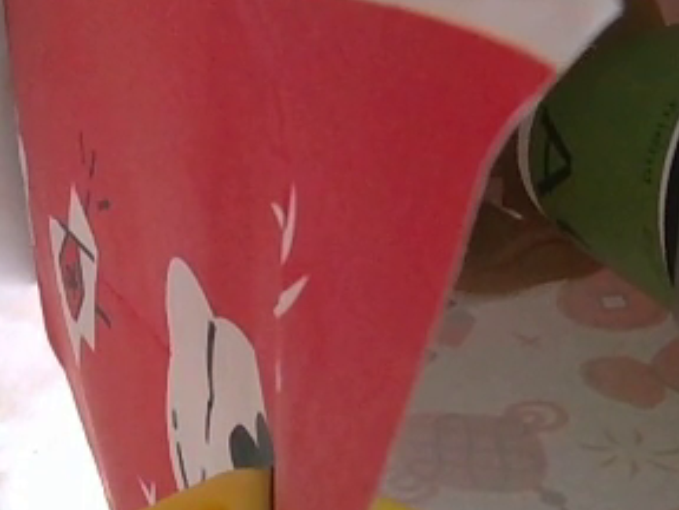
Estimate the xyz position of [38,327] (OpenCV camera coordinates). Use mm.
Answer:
(-99, 24, 302)

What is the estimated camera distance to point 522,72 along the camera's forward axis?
0.051 meters

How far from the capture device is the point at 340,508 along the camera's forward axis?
6.9 centimetres

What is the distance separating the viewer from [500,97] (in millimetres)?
53

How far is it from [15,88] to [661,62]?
184mm

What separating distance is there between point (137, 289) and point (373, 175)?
98mm

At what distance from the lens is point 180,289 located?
132mm

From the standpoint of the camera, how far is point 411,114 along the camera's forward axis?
6.2 centimetres

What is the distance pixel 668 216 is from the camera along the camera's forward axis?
0.178m

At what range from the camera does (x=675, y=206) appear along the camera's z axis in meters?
0.177

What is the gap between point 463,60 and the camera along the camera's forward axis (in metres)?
0.056

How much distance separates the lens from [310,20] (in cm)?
7.6

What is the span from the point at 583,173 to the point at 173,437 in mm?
125

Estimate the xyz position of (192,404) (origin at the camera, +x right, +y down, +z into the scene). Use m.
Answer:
(-0.021, 0.021, 0.134)

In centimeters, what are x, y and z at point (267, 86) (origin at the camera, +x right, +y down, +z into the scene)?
(-0.7, -1.6, 8.8)

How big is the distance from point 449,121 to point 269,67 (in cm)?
3.3
